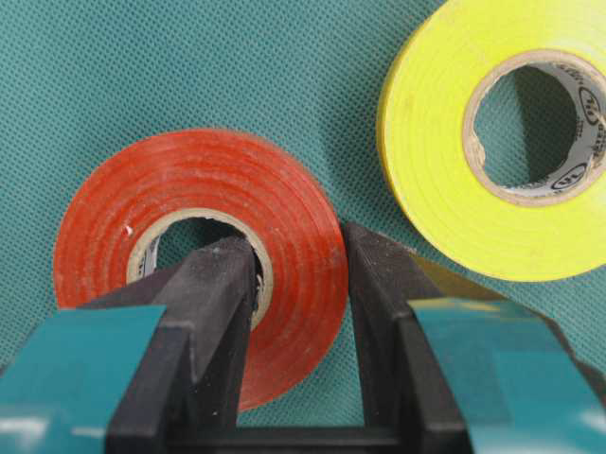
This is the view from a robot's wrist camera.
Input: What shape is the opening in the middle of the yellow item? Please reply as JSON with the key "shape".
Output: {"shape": "round"}
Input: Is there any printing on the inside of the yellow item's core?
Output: Yes, there is dark printing on the inside of its core.
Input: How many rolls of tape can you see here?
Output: There are two rolls of tape.
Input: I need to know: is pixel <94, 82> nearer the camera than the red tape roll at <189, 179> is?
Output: no
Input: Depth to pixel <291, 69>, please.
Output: The distance from the camera to pixel <291, 69> is 14.8 cm.
